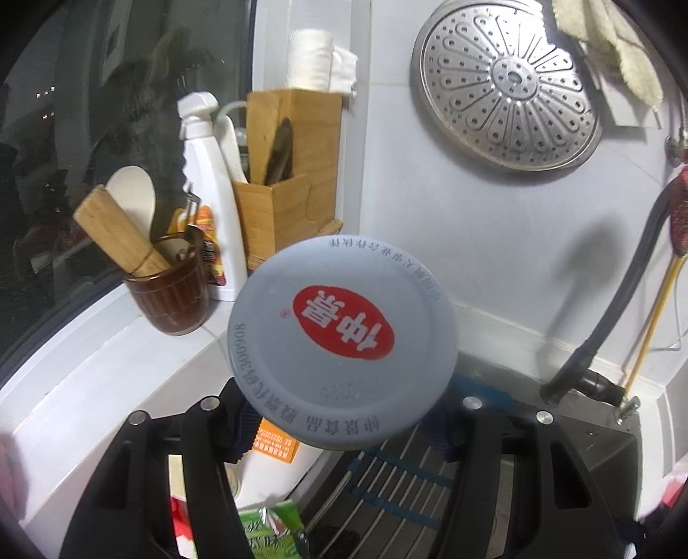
The spot at pixel column 447, row 449 closer than 10cm to the lens? (Y/N)
Answer:
Y.
The spot at pixel column 300, row 97 closer than 10cm to the lens? (Y/N)
Answer:
N.
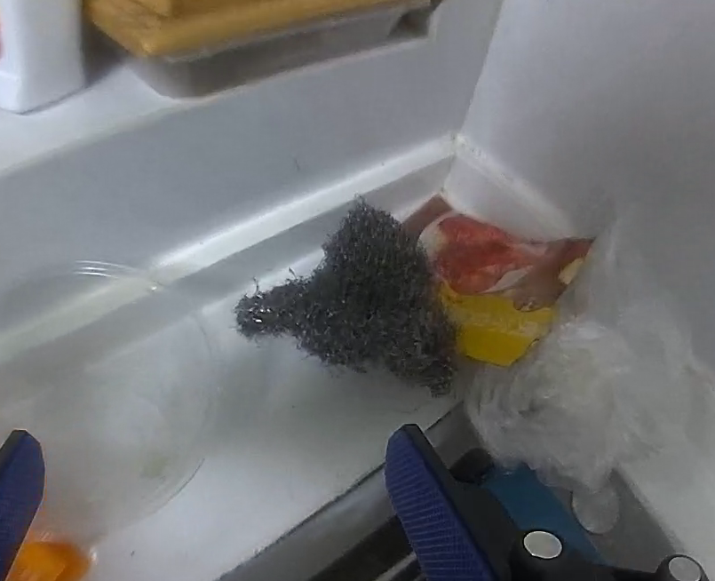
The spot at pixel column 175, row 342 closer than 45cm to the lens? (Y/N)
Answer:
Y.
The spot at pixel column 50, row 16 closer than 10cm to the lens? (Y/N)
Answer:
N.
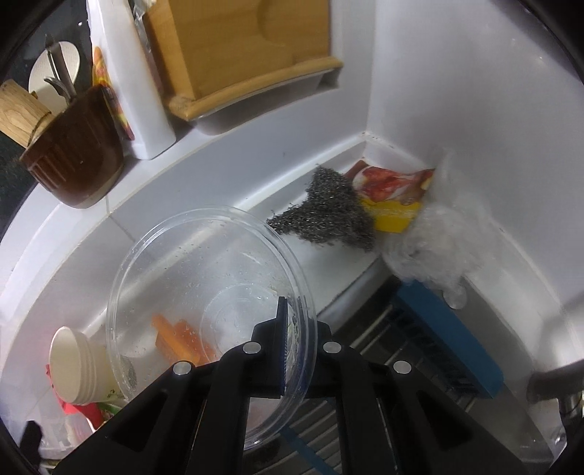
The spot at pixel column 273, row 98 closer than 30cm to the lens? (Y/N)
Answer:
Y.
The spot at pixel column 230, row 289 closer than 11cm to the lens? (Y/N)
Answer:
N.
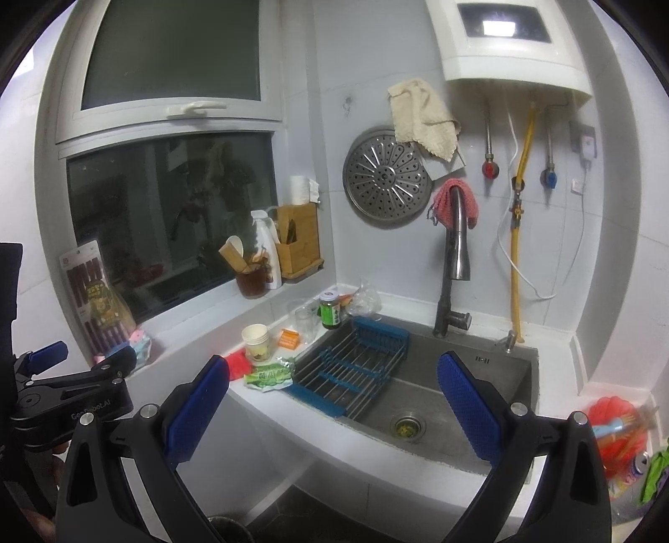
The spot at pixel column 489, row 107 closer than 21cm to the lens? (Y/N)
Answer:
N.
The spot at pixel column 153, row 277 closer than 100cm to the lens? (Y/N)
Answer:
Y.
